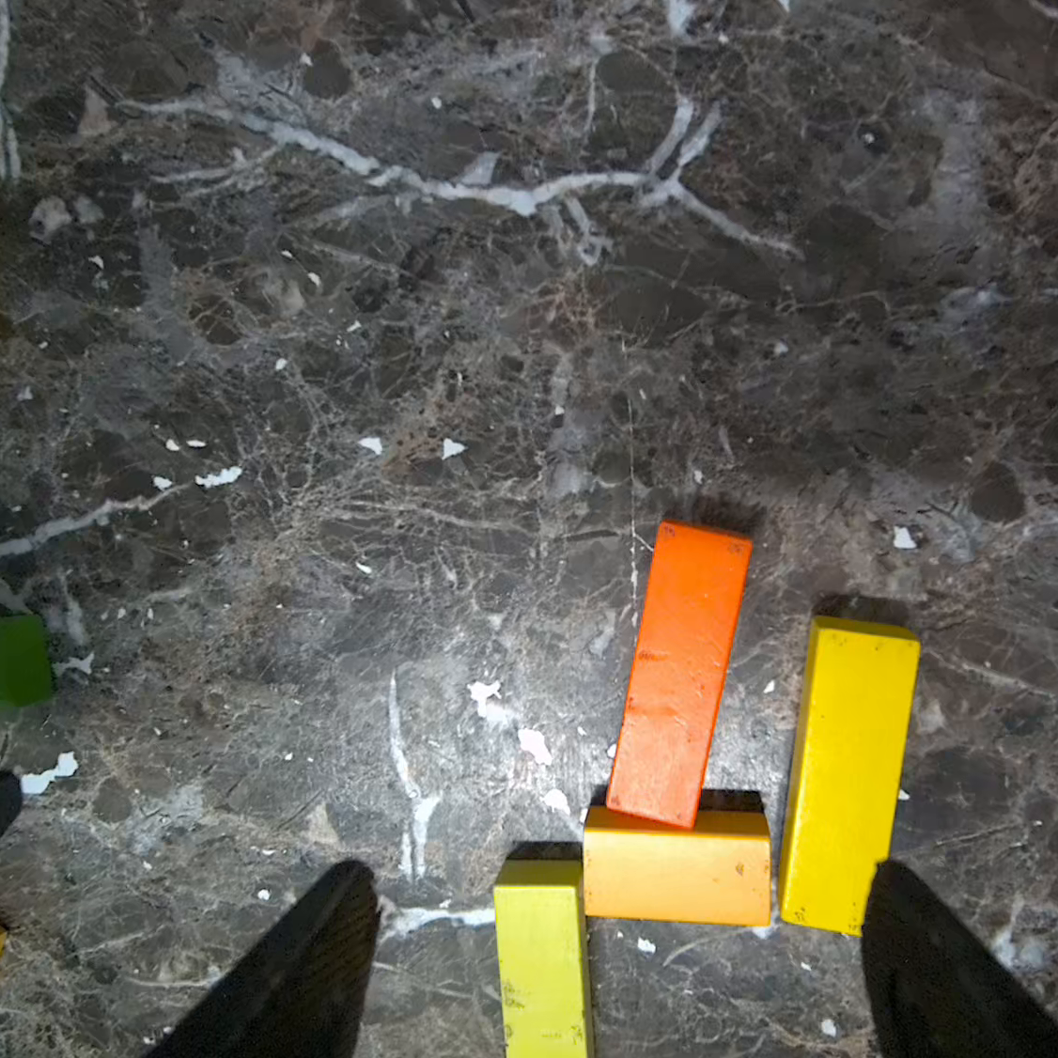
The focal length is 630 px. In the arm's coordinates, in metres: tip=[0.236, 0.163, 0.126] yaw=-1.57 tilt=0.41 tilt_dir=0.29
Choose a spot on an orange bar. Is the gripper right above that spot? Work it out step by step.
Orange bar: pixel (682, 676)
Spot straight below the gripper: (658, 672)
Gap right in the picture ≈ 0.008 m
Gap up in the picture ≈ -0.001 m
Picture right, in the arm's axes = (cos(yaw), sin(yaw)) = (cos(-1.57), sin(-1.57)) = (0.001, -1.000)
Picture up, in the arm's axes = (-sin(yaw), cos(yaw)) = (1.000, 0.001)
Move = gap right × picture right + gap up × picture up = 0.008 × (0.001, -1.000) + (-0.001) × (1.000, 0.001) = (-0.001, -0.008) m
Goal = tip + move = (0.236, 0.163) + (-0.001, -0.008) = (0.235, 0.155) m
Distance to move = √((-0.001)² + (-0.008)²) = 0.008 m
Lined up (within 0.02 m)? 0.008 < 0.02, so yes
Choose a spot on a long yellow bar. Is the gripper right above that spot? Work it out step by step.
Long yellow bar: pixel (544, 972)
Spot straight below the gripper: (658, 672)
Gap right in the picture ≈ -0.037 m
Gap up in the picture ≈ -0.098 m
Picture right, in the arm's axes = (cos(yaw), sin(yaw)) = (cos(-1.57), sin(-1.57)) = (0.001, -1.000)
Picture up, in the arm's axes = (-sin(yaw), cos(yaw)) = (1.000, 0.001)
Move = gap right × picture right + gap up × picture up = -0.037 × (0.001, -1.000) + (-0.098) × (1.000, 0.001) = (-0.098, 0.037) m
Goal = tip + move = (0.236, 0.163) + (-0.098, 0.037) = (0.138, 0.200) m
Distance to move = √((-0.098)² + 0.037²) = 0.105 m
Lined up (within 0.02 m)? 0.105 ≥ 0.02, so no
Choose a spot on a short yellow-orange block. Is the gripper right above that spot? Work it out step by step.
Short yellow-orange block: pixel (677, 875)
Spot straight below the gripper: (658, 672)
Gap right in the picture ≈ 0.007 m
Gap up in the picture ≈ -0.062 m
Picture right, in the arm's axes = (cos(yaw), sin(yaw)) = (cos(-1.57), sin(-1.57)) = (0.001, -1.000)
Picture up, in the arm's axes = (-sin(yaw), cos(yaw)) = (1.000, 0.001)
Move = gap right × picture right + gap up × picture up = 0.007 × (0.001, -1.000) + (-0.062) × (1.000, 0.001) = (-0.062, -0.007) m
Goal = tip + move = (0.236, 0.163) + (-0.062, -0.007) = (0.174, 0.156) m
Distance to move = √((-0.062)² + (-0.007)²) = 0.062 m
Lined up (within 0.02 m)? 0.062 ≥ 0.02, so no
